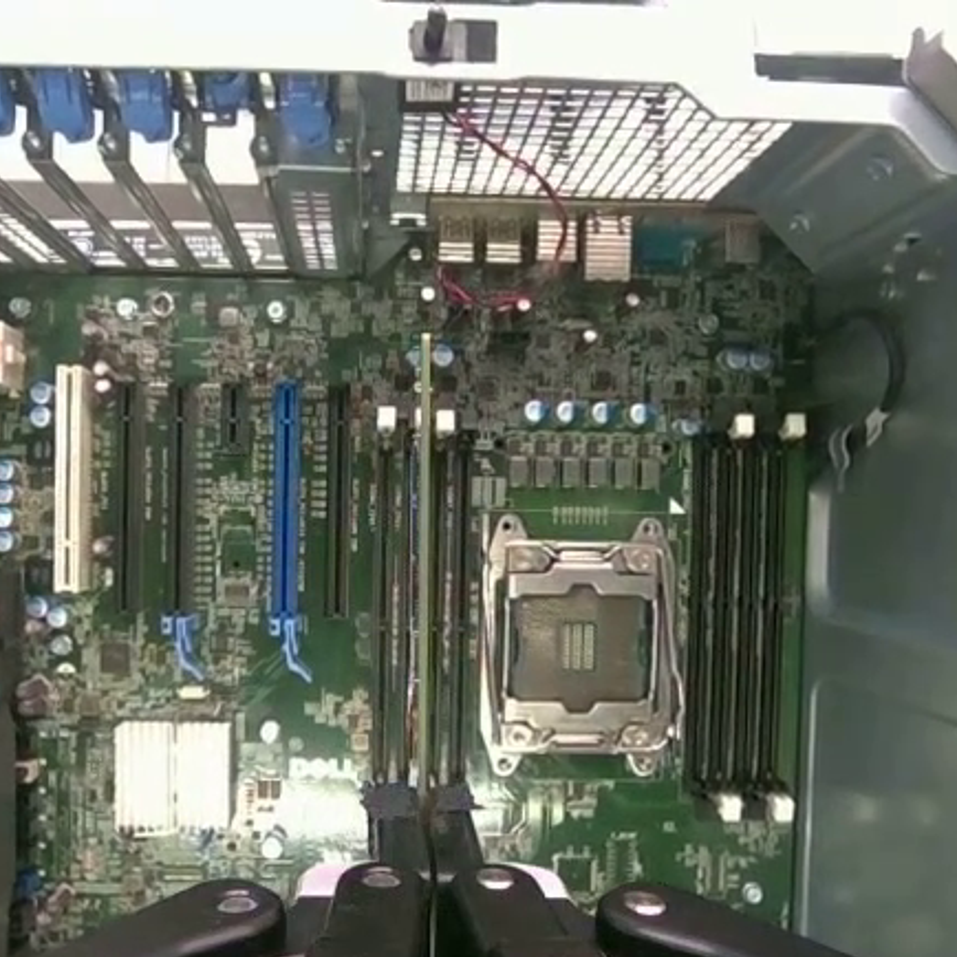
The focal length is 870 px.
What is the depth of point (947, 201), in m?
0.228
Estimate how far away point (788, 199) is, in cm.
27.5
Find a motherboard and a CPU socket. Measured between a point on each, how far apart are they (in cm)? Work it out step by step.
Motherboard: pixel (226, 528), depth ≈ 34.4 cm
CPU socket: pixel (578, 667), depth ≈ 34.5 cm
Gap across the image ≈ 15.0 cm
Depth gap = 34.5 − 34.4 = 0.1 cm
Straight-line distance = √(gap across the image² + depth gap²) = √(15.0² + 0.1²) = 15.0 cm
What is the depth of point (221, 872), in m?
0.345
